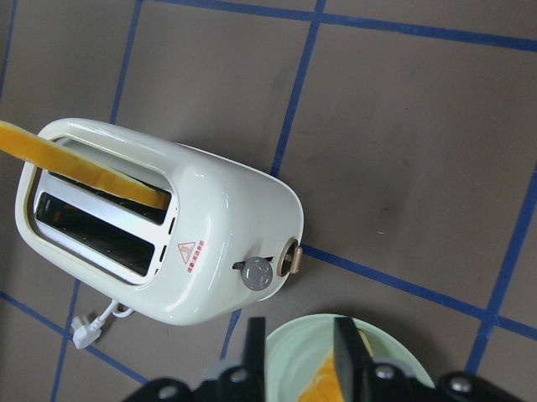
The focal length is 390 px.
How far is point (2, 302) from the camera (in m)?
0.615
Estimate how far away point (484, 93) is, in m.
0.350
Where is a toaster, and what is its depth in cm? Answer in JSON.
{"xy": [187, 263], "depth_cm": 27.5}
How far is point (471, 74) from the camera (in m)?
0.354
